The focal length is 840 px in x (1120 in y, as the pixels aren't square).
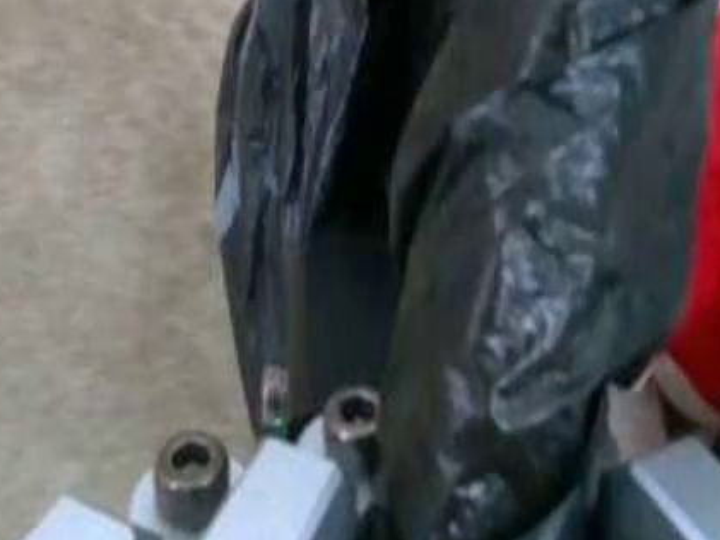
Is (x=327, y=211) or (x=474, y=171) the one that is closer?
(x=474, y=171)

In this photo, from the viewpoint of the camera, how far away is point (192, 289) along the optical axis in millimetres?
341

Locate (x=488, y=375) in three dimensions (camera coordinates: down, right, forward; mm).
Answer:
(7, 12, 80)

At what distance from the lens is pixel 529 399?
0.080 m

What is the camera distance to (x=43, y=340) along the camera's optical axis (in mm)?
314

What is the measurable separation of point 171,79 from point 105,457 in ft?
0.380

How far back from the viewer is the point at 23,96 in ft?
1.016

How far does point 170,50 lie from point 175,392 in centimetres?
10.4

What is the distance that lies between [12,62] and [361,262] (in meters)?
0.238

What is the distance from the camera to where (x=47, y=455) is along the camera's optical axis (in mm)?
315

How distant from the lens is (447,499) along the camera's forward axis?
83 millimetres

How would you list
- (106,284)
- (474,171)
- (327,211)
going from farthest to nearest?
1. (106,284)
2. (327,211)
3. (474,171)

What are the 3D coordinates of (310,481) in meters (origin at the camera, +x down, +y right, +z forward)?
(0.016, -0.005, 0.088)

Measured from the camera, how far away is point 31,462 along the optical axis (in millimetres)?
312

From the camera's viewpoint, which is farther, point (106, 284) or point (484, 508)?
point (106, 284)

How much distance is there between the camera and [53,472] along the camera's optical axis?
0.316 metres

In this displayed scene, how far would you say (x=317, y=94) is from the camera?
0.114 m

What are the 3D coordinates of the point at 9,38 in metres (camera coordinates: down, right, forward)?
(-0.066, -0.133, 0.307)

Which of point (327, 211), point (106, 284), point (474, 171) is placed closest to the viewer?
point (474, 171)

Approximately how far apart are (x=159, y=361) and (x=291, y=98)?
232 millimetres

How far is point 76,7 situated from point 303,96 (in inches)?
9.15

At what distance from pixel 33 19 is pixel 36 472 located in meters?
0.129
